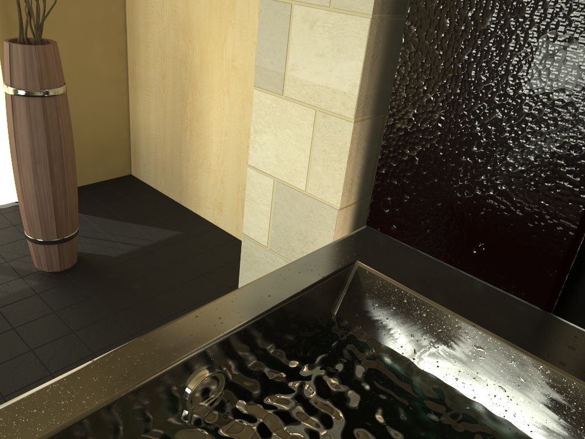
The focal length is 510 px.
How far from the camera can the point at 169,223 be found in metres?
2.76

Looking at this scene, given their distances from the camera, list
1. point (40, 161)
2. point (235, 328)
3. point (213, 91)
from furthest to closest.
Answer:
point (213, 91) → point (40, 161) → point (235, 328)

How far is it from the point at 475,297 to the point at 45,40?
182 cm

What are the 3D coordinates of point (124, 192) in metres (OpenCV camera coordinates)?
(-1.01, -0.11, 3.03)

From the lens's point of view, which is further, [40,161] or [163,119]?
[163,119]

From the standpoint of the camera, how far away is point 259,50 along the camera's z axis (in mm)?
1787

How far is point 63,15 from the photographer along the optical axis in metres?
2.61

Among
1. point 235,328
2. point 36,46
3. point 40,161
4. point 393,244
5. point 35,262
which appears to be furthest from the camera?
point 35,262

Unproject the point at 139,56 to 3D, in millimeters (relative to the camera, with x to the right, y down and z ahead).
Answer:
(-866, -878, 2871)

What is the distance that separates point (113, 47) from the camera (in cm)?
287

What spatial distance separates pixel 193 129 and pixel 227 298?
1866mm

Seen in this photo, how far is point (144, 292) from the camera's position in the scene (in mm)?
2195

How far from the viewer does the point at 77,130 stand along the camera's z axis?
2.90 m

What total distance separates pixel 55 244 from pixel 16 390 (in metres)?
0.70

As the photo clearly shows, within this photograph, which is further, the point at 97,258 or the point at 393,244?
the point at 97,258

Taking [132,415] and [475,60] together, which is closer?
[132,415]

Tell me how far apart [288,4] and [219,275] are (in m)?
1.26

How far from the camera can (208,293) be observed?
224 centimetres

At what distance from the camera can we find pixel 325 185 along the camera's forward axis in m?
1.74

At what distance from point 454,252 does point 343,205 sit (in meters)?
0.42

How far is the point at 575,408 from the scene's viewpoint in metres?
0.89

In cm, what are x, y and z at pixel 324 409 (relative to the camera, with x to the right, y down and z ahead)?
(6, 36, 92)

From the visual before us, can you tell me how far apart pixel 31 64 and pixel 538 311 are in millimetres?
1830
